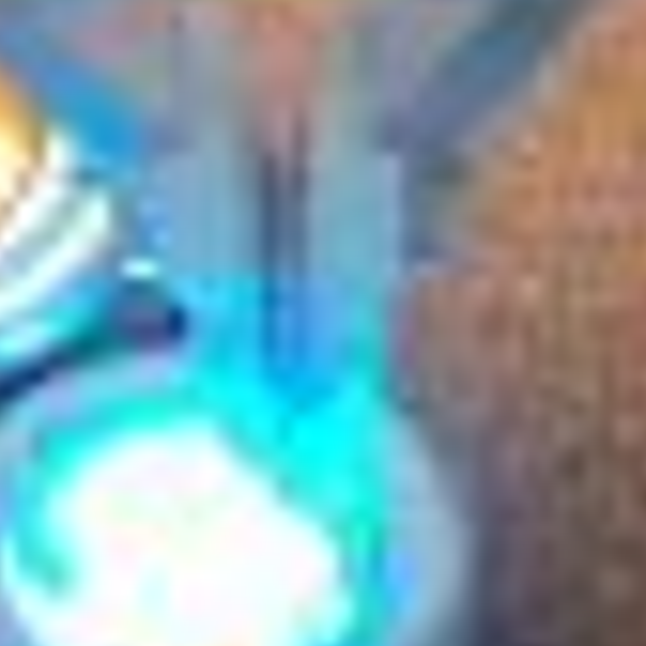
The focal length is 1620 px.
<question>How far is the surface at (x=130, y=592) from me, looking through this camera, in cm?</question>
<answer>16.5 cm</answer>
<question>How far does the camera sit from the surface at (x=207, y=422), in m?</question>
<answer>0.171 m</answer>
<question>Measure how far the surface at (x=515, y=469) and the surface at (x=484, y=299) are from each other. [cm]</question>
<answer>3.0 cm</answer>
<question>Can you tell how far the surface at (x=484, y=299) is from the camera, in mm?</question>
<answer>244 mm</answer>
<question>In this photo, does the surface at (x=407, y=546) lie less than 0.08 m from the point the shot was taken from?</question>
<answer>no</answer>
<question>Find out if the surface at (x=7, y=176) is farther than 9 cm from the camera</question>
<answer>yes</answer>
